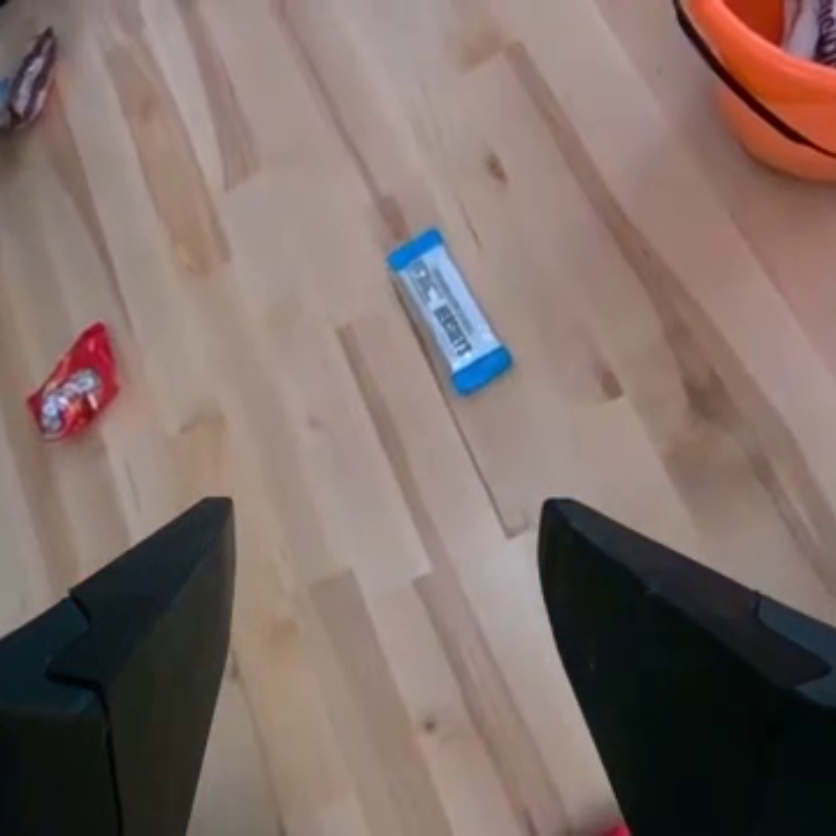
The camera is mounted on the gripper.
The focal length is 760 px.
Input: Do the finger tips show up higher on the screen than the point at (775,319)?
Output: no
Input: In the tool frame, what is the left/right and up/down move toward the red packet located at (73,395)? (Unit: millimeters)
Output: left by 188 millimeters, then down by 114 millimeters
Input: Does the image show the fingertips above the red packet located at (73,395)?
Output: no
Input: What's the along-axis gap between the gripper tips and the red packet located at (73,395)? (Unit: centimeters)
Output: approx. 38.8 centimeters
